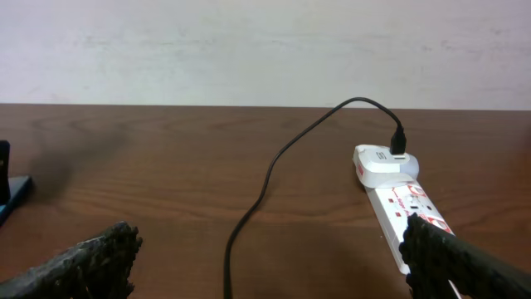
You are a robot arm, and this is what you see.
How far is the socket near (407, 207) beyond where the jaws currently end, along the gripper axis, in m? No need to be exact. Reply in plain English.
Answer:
The remaining forward travel before the fingers are even with the socket near (407, 207) is 0.18 meters.
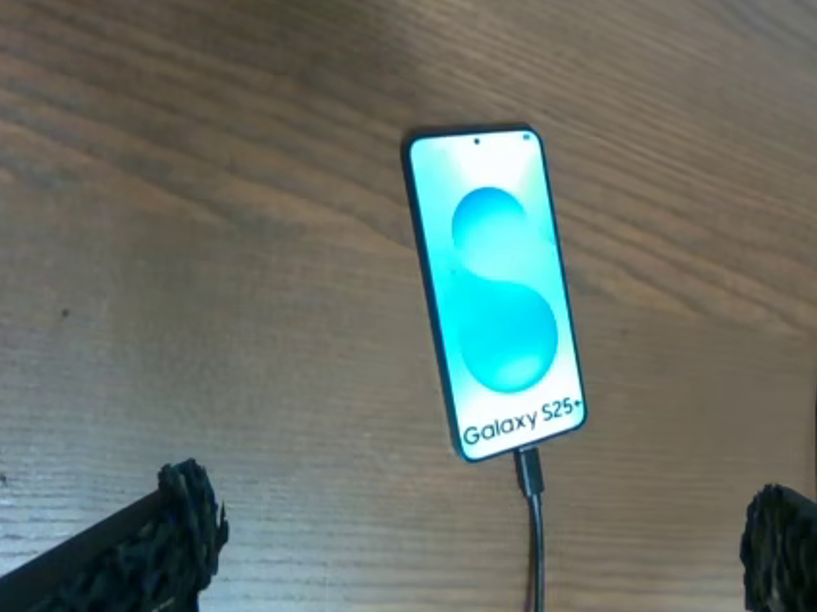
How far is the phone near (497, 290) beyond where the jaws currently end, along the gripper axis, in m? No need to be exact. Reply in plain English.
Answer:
The remaining forward travel before the fingers are even with the phone near (497, 290) is 0.21 meters.
